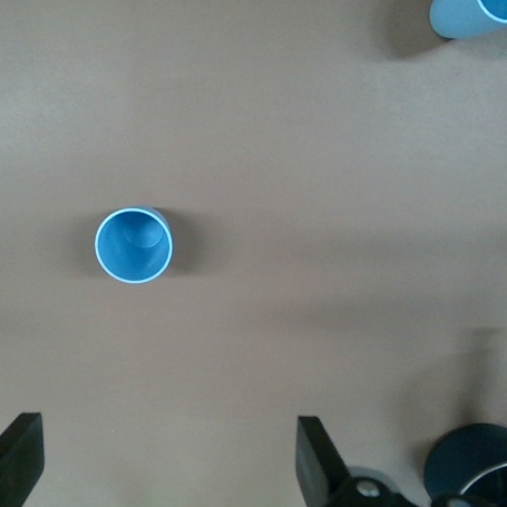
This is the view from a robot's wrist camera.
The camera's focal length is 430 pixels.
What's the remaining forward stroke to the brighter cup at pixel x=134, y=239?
Something like 39.0 cm.
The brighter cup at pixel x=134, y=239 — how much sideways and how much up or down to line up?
7.1 cm left and 5.3 cm up in the gripper's frame.
